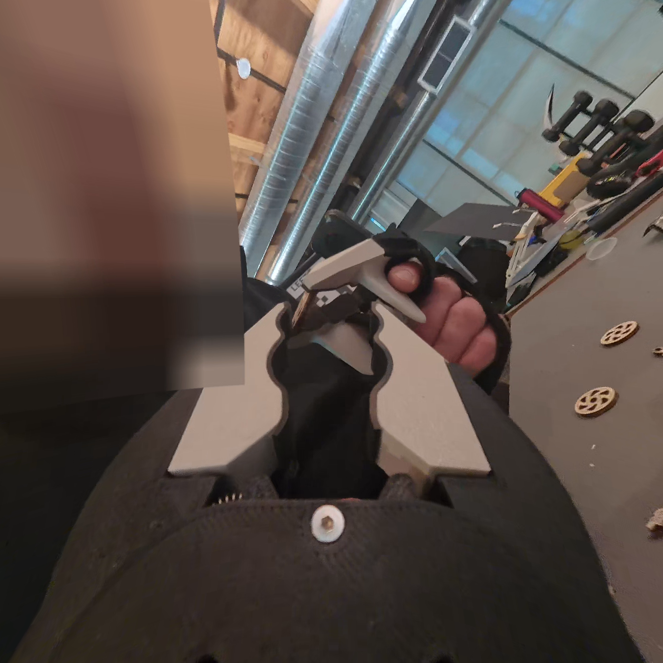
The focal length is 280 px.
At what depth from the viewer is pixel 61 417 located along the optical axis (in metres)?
0.215

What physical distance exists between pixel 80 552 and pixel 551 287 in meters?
0.749

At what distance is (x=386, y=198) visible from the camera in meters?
4.845

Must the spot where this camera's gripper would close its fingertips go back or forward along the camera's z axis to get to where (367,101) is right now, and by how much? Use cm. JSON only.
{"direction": "forward", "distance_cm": 279.4}

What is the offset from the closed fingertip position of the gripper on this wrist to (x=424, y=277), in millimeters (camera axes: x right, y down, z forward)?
(60, -20, 27)

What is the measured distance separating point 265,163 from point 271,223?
669mm

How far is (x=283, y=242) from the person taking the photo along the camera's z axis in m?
3.951

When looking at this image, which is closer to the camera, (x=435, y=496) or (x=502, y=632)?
(x=502, y=632)

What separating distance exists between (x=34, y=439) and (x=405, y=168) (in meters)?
5.722

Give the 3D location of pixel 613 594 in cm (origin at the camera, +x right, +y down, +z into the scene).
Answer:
(13.5, 12.5, 13.3)

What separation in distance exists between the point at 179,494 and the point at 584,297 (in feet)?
1.833

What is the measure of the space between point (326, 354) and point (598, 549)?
254 millimetres

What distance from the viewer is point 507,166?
4.202 metres

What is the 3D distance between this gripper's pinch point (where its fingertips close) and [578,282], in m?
0.556

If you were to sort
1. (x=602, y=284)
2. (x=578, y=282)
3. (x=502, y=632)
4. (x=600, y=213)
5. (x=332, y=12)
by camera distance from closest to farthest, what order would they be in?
1. (x=502, y=632)
2. (x=602, y=284)
3. (x=578, y=282)
4. (x=600, y=213)
5. (x=332, y=12)

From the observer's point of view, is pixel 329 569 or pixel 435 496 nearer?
pixel 329 569

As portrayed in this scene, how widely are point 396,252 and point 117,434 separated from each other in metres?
0.260

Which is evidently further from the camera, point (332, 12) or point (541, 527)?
point (332, 12)

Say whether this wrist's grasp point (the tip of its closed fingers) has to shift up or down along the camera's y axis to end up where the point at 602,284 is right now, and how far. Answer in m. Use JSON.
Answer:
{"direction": "up", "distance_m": 0.055}

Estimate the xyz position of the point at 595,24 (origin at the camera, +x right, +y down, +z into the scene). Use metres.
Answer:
(3.205, -3.724, 3.373)

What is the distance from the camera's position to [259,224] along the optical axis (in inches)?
128.19

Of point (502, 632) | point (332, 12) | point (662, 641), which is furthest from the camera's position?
point (332, 12)

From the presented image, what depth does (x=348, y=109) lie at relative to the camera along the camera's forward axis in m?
2.991

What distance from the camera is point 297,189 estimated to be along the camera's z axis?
3.937 m

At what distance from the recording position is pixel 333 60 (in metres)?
2.386

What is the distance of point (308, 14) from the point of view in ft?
7.853

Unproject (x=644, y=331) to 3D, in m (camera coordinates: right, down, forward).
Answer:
(0.292, 0.000, 0.259)
